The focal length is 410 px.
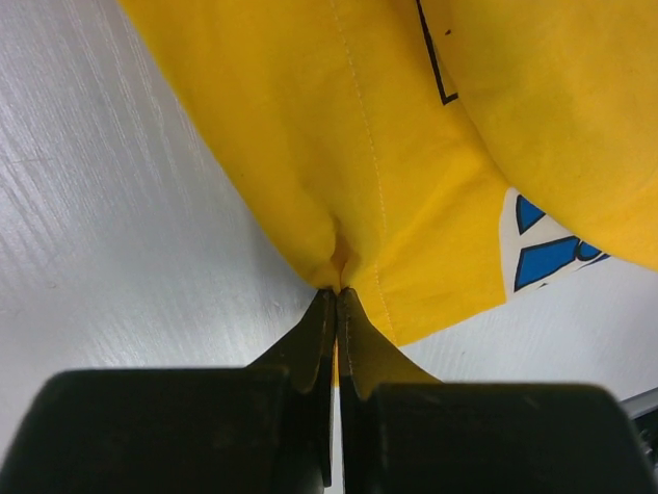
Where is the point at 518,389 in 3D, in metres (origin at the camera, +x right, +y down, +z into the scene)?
(0.015, 0.012, 0.032)

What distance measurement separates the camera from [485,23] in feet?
0.318

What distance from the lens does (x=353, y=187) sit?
0.125 m

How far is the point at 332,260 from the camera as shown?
5.50 inches

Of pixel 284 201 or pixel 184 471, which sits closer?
pixel 184 471

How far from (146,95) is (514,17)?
0.088 m

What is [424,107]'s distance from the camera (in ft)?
0.391

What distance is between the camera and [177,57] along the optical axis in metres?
0.092

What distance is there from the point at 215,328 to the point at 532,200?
0.387 ft

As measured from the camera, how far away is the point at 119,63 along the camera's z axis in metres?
0.088

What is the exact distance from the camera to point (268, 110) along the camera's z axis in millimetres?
107

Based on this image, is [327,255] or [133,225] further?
[327,255]

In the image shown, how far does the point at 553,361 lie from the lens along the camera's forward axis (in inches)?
9.11

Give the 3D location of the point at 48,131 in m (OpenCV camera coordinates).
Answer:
(-0.063, -0.026, 0.091)

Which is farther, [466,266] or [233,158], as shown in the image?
[466,266]

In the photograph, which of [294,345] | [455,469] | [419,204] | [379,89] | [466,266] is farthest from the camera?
[466,266]

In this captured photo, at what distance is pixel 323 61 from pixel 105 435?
9.8cm

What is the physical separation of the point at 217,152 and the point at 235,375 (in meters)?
0.084

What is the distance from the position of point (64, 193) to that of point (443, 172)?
0.108 metres

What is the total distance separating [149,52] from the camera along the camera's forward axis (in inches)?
3.51

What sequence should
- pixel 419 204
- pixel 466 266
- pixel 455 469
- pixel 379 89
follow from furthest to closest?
1. pixel 466 266
2. pixel 419 204
3. pixel 379 89
4. pixel 455 469

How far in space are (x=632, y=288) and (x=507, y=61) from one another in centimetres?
17.7

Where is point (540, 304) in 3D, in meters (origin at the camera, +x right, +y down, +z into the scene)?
(0.102, 0.028, 0.194)
